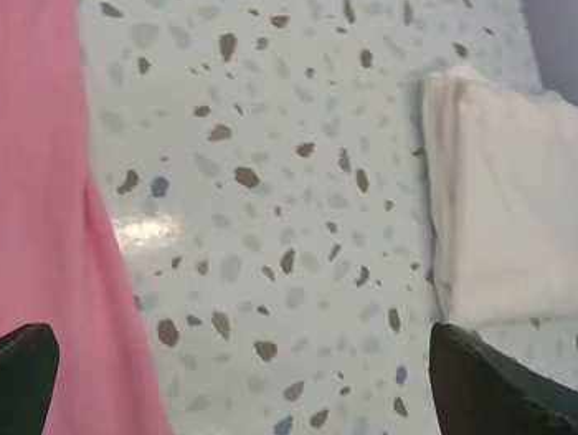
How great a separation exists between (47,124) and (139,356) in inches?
6.14

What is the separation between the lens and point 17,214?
0.38 meters

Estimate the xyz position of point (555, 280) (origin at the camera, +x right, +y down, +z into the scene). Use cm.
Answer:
(24.1, 5.7, 58.5)

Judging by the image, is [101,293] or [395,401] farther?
[395,401]

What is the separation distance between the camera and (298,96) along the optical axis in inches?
20.11

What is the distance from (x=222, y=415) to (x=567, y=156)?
42.9 cm

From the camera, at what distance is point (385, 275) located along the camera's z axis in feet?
1.75

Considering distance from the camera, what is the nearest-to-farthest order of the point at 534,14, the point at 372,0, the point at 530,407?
the point at 530,407, the point at 372,0, the point at 534,14

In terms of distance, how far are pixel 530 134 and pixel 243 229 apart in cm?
30.6

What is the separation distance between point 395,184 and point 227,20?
196mm

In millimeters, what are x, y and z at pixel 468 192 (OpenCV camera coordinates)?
(149, -20, 540)

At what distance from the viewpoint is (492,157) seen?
55.9 cm

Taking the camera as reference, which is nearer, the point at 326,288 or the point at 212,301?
the point at 212,301

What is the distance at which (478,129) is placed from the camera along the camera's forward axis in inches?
21.50

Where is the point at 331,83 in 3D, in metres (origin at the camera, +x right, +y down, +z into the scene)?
(0.034, -0.110, 0.533)

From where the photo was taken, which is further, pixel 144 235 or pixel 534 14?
pixel 534 14

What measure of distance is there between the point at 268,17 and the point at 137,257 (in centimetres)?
21.9

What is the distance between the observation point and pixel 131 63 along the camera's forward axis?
0.43 metres

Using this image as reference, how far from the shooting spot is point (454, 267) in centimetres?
54.3

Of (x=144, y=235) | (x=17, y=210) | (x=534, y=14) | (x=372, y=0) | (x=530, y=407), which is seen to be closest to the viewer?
(x=530, y=407)

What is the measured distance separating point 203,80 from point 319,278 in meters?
0.17

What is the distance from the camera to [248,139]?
1.570ft

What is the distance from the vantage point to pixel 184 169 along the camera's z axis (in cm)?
44.5
